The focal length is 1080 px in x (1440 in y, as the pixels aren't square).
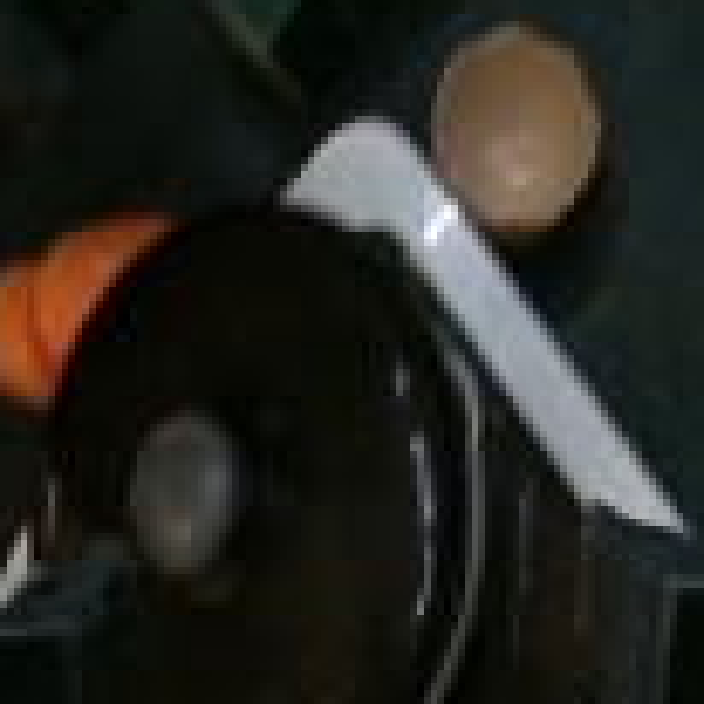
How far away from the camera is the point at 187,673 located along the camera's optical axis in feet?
0.78

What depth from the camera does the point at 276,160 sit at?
336mm

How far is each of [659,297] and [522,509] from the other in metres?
0.06

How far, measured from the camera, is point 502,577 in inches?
10.25

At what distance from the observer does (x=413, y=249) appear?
283 mm

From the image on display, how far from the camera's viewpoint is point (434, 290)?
279mm

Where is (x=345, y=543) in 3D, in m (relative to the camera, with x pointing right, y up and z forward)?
(-0.002, -0.031, 0.229)

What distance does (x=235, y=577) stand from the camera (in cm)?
23.3

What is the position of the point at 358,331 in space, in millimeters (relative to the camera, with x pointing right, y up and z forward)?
(1, 3, 237)

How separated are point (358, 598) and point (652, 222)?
120mm

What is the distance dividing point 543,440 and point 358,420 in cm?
5.5

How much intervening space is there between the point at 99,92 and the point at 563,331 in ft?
0.56

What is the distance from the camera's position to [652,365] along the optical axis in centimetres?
28.5

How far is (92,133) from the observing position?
0.36 m

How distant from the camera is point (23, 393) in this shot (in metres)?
0.33

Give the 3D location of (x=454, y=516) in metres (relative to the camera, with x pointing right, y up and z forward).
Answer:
(0.022, -0.026, 0.228)
